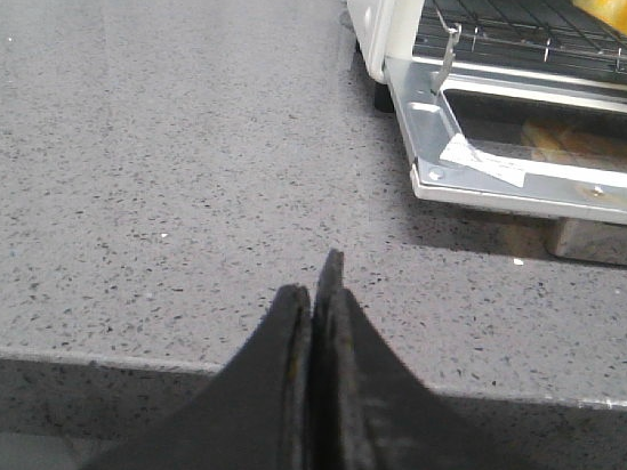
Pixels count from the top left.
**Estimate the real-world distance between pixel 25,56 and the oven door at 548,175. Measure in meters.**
Best guess: 0.348 m.

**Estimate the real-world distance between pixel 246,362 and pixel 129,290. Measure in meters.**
Best guess: 0.132 m.

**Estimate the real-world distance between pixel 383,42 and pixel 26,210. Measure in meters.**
Best guess: 0.232 m.

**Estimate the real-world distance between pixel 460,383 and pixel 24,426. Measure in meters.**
Best guess: 0.143 m.

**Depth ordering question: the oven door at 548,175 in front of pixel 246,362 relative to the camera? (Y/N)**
N

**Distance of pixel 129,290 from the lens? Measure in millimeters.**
Somewhere near 206 mm.

